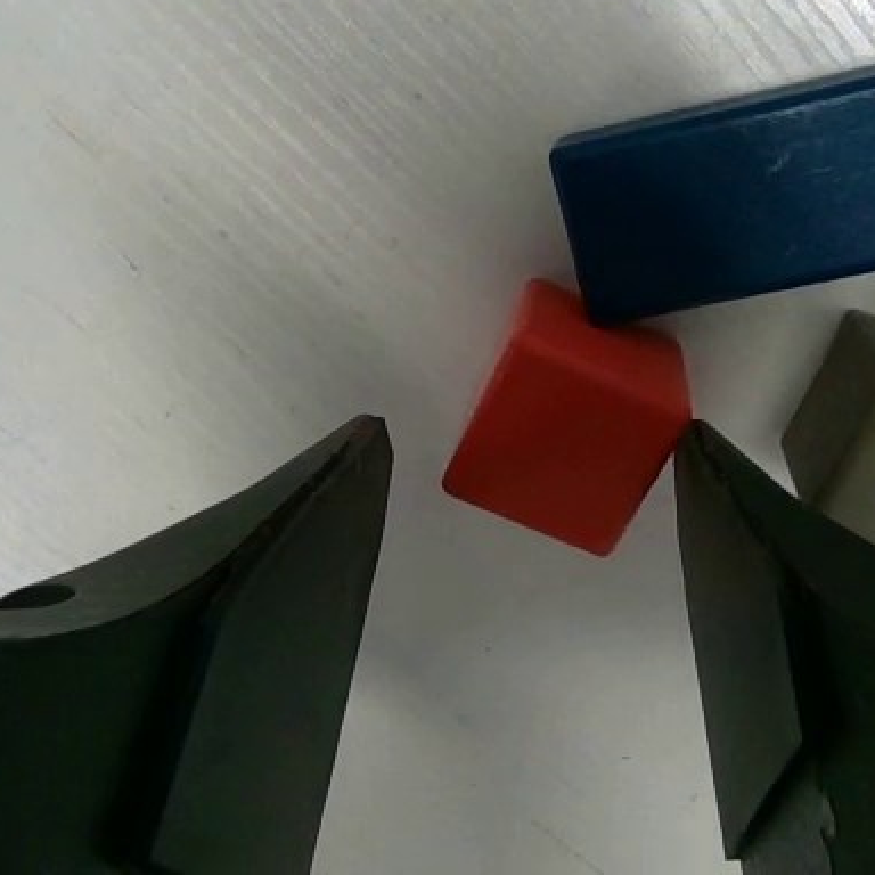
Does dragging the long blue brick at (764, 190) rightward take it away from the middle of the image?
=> Yes
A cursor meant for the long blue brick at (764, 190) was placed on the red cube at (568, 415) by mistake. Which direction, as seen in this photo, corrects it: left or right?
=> Right
